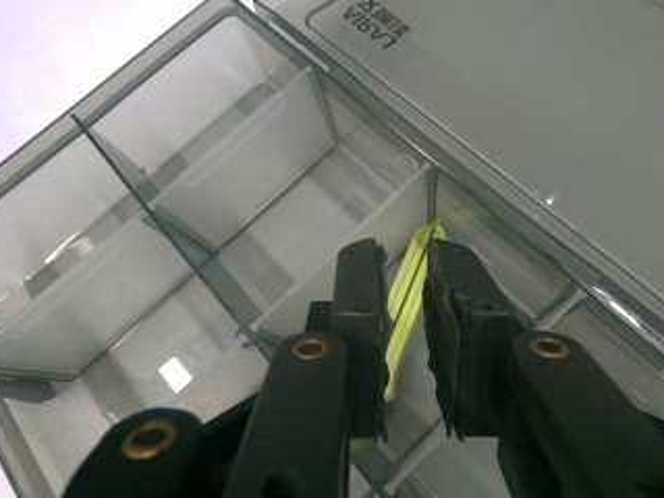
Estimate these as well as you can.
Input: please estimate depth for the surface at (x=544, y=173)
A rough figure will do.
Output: 15 cm
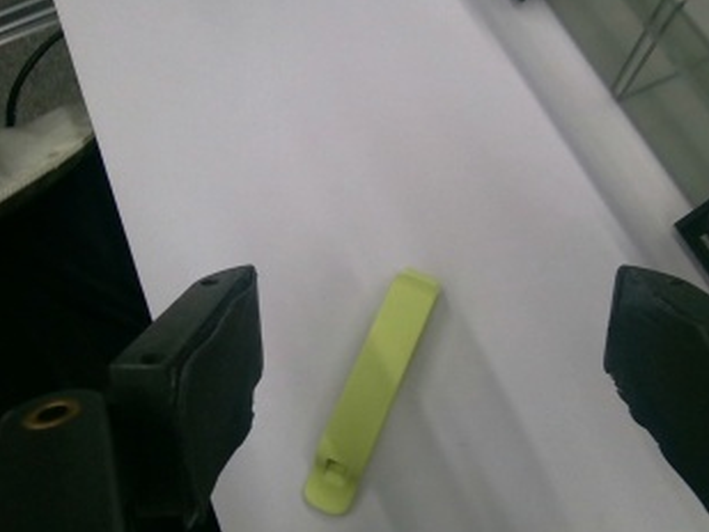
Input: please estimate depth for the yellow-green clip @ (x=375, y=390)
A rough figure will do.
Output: 13 cm
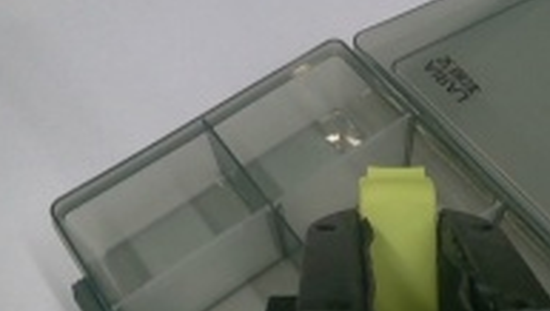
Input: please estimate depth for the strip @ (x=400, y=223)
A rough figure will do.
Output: 9 cm
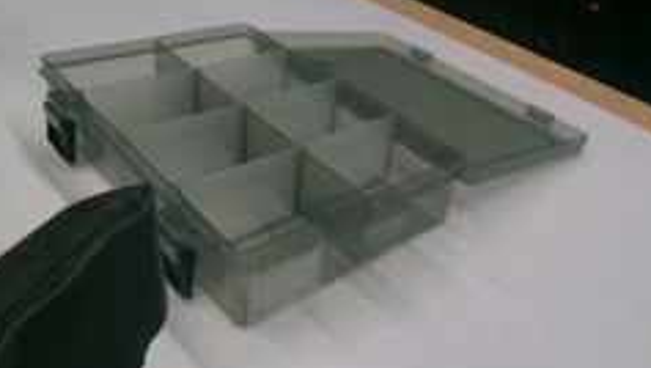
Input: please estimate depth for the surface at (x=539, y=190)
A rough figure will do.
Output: 34 cm
